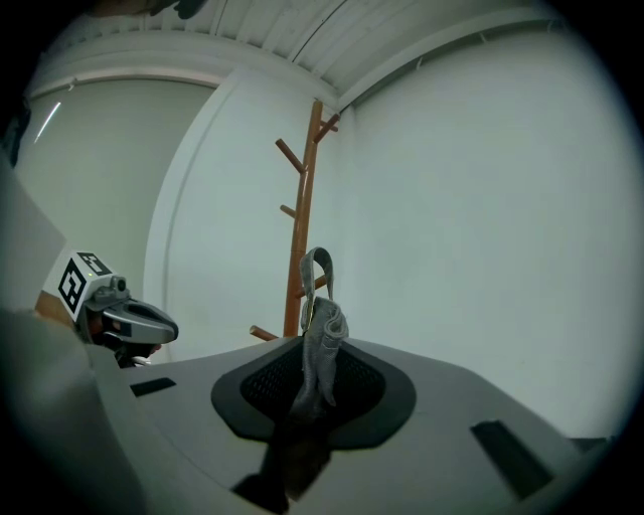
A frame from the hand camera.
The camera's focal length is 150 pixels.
- measured depth of the spot at pixel (348, 308) (centimeters): 83.0
- measured depth of the spot at pixel (345, 229) (centimeters): 92.4
- measured depth of the spot at pixel (204, 145) (centimeters): 53.5
- measured depth of the spot at pixel (345, 212) (centimeters): 94.1
- measured depth of the spot at pixel (331, 216) (centimeters): 97.6
- measured depth of the spot at pixel (264, 157) (centimeters): 71.3
- the spot at pixel (438, 222) distance to camera (centimeters): 53.3
